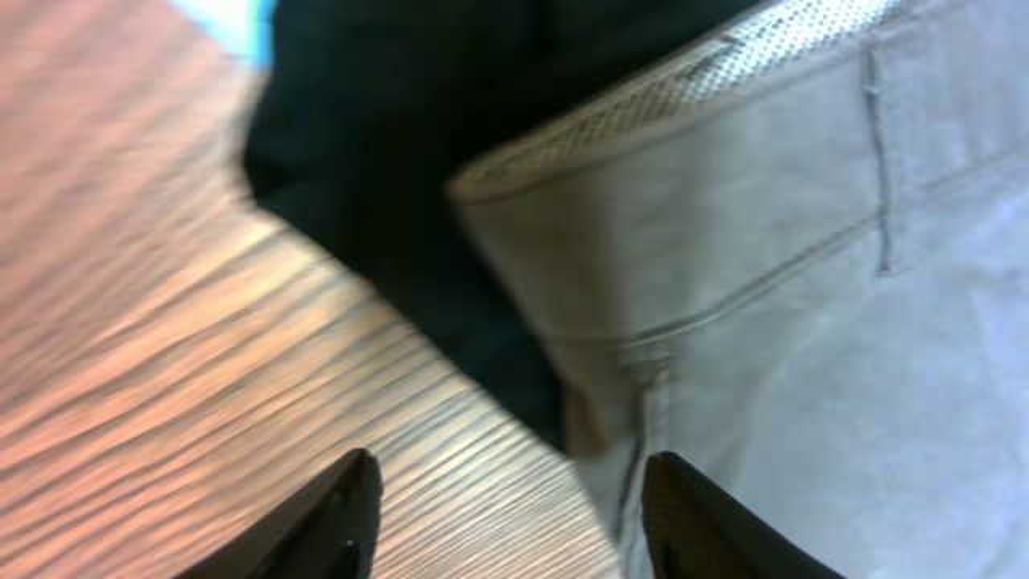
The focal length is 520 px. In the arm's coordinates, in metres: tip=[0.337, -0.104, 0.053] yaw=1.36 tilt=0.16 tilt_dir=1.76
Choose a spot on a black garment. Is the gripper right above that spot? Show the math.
Black garment: at (412, 81)
Going straight down, the gripper lands at: (481, 342)
Offset right in the picture ≈ -0.015 m
Offset up in the picture ≈ 0.068 m
Picture right, in the arm's axes = (cos(yaw), sin(yaw)) = (cos(1.36), sin(1.36)) = (0.209, 0.978)
Picture up, in the arm's axes = (-sin(yaw), cos(yaw)) = (-0.978, 0.209)
Move = offset right × picture right + offset up × picture up = -0.015 × (0.209, 0.978) + 0.068 × (-0.978, 0.209) = (-0.070, 0.000) m
Target = tip + move = (0.337, -0.104) + (-0.070, 0.000) = (0.267, -0.104) m
Distance to move = √((-0.070)² + 0.000²) = 0.070 m
Lined up (within 0.02 m)? 0.070 ≥ 0.02, so no
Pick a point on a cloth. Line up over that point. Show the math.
Cloth: at (748, 230)
Going straight down, the gripper lands at: (481, 342)
Offset right in the picture ≈ 0.076 m
Offset up in the picture ≈ 0.029 m
Picture right, in the arm's axes = (cos(yaw), sin(yaw)) = (cos(1.36), sin(1.36)) = (0.209, 0.978)
Picture up, in the arm's axes = (-sin(yaw), cos(yaw)) = (-0.978, 0.209)
Move = offset right × picture right + offset up × picture up = 0.076 × (0.209, 0.978) + 0.029 × (-0.978, 0.209) = (-0.012, 0.080) m
Target = tip + move = (0.337, -0.104) + (-0.012, 0.080) = (0.325, -0.024) m
Distance to move = √((-0.012)² + 0.080²) = 0.081 m
Lined up to begin with (within 0.02 m)? 0.081 ≥ 0.02, so no
